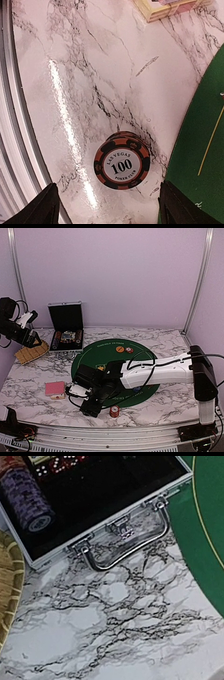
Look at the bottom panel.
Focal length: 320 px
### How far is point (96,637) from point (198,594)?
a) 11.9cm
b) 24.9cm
a

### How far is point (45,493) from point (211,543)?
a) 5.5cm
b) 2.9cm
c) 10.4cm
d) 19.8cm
d

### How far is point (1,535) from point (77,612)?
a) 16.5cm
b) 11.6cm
b

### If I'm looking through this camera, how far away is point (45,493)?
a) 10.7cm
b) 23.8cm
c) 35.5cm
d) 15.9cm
c

